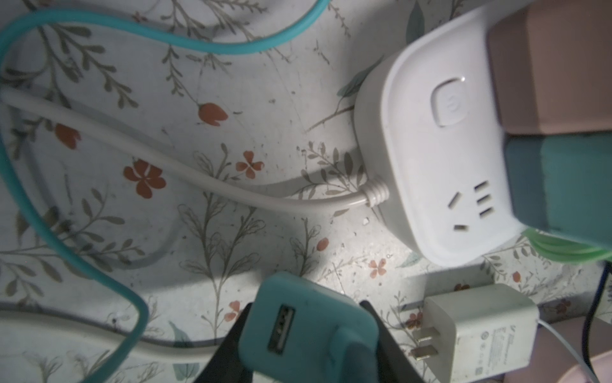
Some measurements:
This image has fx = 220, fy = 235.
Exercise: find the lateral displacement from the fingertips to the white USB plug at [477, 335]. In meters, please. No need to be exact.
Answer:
right 0.10 metres
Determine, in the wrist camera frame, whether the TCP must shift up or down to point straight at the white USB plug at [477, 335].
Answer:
down
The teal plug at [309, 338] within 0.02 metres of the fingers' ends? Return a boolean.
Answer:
false
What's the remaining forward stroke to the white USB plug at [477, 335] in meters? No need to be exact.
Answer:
0.01 metres
